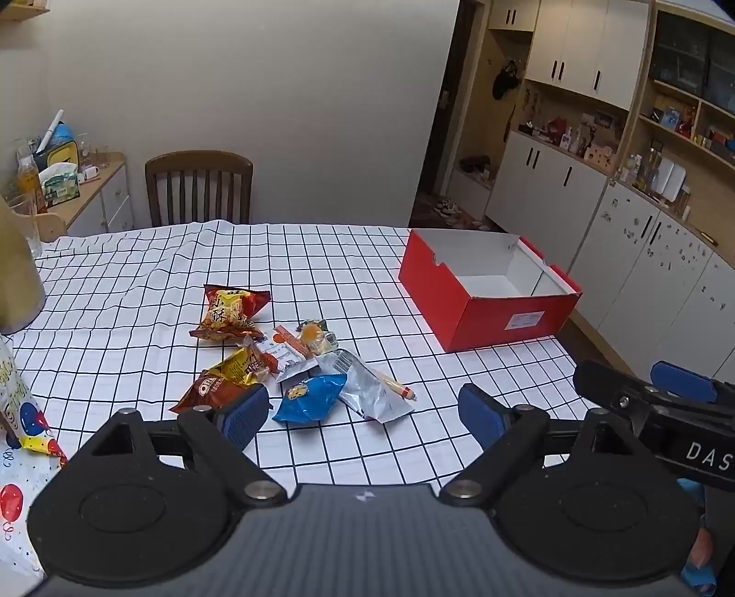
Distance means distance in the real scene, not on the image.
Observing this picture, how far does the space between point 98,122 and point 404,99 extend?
125.7 centimetres

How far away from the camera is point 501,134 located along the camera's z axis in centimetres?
276.5

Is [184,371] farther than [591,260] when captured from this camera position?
No

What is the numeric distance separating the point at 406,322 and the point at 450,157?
3013 mm

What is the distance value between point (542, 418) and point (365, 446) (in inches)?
12.58

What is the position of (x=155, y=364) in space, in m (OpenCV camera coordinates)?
(-0.280, 0.078, 0.400)

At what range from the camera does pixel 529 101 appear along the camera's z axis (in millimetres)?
2183

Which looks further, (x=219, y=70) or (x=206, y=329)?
(x=219, y=70)

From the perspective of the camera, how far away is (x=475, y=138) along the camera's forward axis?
116.01 inches

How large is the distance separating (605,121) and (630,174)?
0.583m

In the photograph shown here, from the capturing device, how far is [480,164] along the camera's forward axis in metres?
2.937

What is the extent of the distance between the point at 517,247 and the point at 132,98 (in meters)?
1.369

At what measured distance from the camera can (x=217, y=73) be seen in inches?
37.82

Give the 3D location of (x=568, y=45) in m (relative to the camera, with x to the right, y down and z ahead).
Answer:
(1.438, -1.828, 1.549)

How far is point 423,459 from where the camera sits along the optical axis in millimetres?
370

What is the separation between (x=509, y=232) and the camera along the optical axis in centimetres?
254.3

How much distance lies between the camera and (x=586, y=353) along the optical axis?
5.869 feet

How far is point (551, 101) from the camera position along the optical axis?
7.070 ft

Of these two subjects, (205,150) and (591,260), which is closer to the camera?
(205,150)

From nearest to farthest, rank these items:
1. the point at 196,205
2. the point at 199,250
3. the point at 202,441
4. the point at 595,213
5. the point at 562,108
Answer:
1. the point at 202,441
2. the point at 199,250
3. the point at 196,205
4. the point at 595,213
5. the point at 562,108

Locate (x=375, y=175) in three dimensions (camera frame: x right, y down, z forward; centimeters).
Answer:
(5.4, -58.3, 145.2)

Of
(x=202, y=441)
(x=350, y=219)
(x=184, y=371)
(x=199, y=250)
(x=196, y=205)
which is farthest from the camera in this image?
(x=350, y=219)

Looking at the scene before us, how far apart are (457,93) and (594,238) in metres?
1.965
